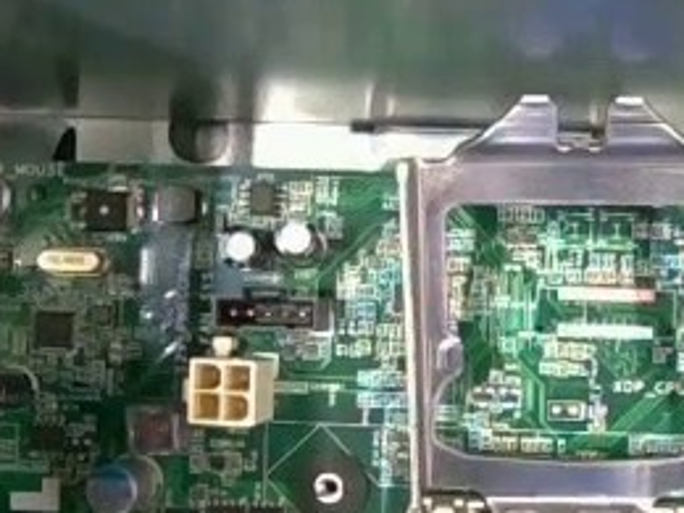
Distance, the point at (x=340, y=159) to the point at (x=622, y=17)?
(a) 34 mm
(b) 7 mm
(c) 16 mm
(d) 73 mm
d
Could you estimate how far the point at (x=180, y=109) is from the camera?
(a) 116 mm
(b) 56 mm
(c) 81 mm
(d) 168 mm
d
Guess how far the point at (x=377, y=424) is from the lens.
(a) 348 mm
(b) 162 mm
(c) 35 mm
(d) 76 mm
b
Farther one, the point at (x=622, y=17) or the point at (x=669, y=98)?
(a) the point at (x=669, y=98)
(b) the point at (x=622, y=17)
a
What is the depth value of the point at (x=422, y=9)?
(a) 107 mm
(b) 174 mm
a
